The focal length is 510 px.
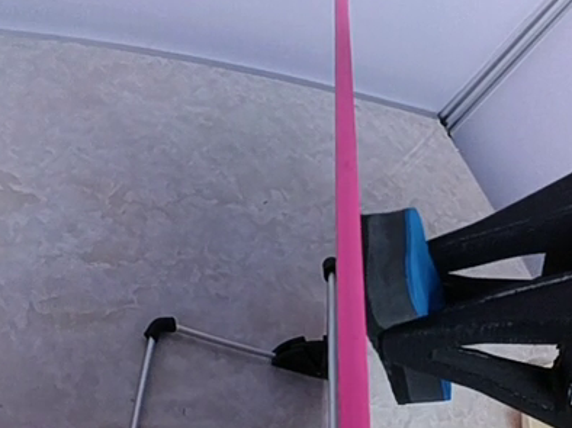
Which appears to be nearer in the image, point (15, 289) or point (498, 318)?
point (498, 318)

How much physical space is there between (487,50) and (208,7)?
0.474m

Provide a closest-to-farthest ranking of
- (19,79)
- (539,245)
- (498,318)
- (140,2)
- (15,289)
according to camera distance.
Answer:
1. (498,318)
2. (539,245)
3. (15,289)
4. (19,79)
5. (140,2)

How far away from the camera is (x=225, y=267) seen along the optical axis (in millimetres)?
430

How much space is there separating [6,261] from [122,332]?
0.331 ft

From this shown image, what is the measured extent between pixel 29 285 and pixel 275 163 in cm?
29.5

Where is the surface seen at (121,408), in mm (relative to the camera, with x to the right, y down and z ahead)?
(-112, 126, 312)

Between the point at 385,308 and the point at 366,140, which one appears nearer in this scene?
the point at 385,308

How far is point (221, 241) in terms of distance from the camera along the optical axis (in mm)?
446

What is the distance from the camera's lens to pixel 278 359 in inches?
15.33

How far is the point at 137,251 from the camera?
0.398m

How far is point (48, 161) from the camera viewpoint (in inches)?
16.00

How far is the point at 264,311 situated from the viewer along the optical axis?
422 millimetres

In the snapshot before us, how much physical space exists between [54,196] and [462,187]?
1.861 ft

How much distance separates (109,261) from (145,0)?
1.075ft

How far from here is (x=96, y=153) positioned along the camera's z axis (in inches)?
17.23

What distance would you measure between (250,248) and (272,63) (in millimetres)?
323

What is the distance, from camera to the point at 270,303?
0.429 meters

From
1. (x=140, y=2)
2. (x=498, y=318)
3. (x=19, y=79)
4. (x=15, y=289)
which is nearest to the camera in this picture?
(x=498, y=318)

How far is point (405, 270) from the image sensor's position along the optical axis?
13.7cm

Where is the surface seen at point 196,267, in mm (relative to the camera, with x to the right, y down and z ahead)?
(-74, 43, 416)

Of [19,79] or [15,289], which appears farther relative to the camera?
[19,79]

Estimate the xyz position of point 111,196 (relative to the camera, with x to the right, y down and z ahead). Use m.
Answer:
(-0.148, -0.016, 0.418)
